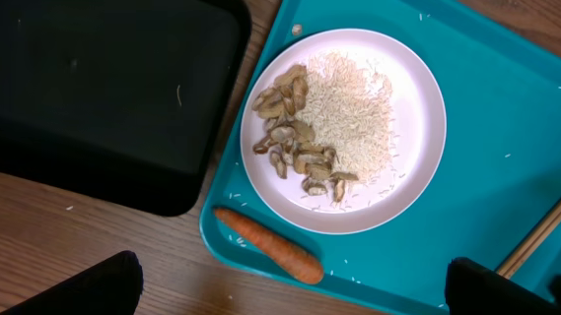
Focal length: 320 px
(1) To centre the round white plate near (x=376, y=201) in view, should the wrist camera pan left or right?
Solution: Right.
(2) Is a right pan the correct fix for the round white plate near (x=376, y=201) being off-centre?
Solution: Yes.
